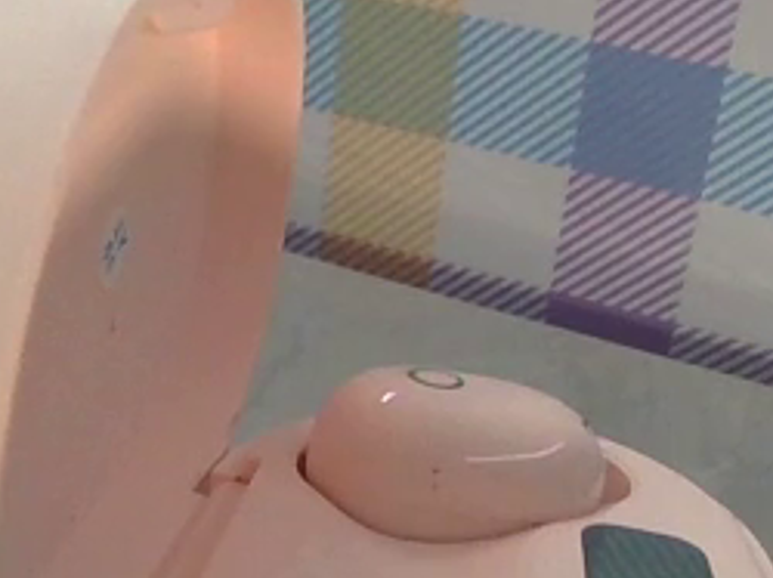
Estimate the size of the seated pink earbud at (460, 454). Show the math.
True size ≈ 2.1 cm
Endpoints: (304, 454), (601, 454)
Size in pixels = 601 - 304 = 297 px
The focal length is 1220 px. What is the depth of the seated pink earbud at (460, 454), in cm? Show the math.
Depth = focal length × true size / size in pixels = 1220 × 2.1 / 297 = 8.6 cm
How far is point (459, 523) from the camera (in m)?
0.080
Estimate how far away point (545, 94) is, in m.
0.802
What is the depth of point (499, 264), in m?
0.850
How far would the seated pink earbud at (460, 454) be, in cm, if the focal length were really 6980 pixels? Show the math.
Depth = focal length × true size / size in pixels = 6980 × 2.1 / 297 = 49.4 cm
